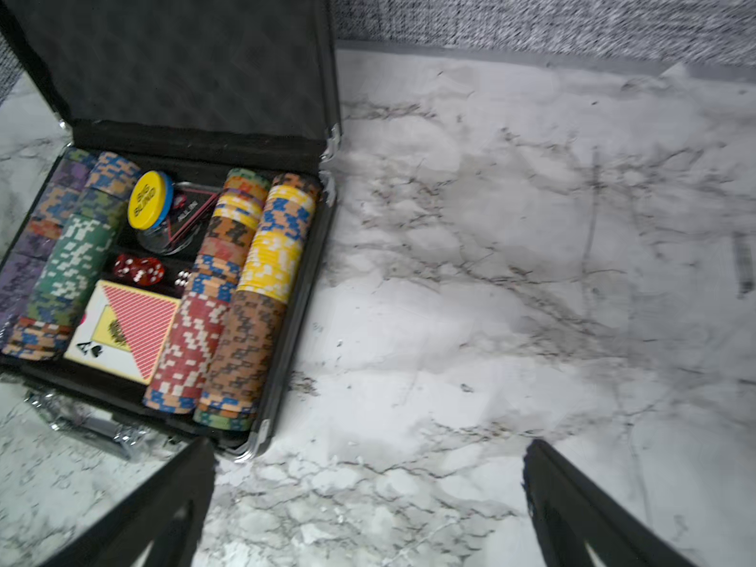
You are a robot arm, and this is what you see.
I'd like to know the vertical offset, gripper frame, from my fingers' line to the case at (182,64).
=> 0.118 m up
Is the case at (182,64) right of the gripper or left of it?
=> left
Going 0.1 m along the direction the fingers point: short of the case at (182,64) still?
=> yes
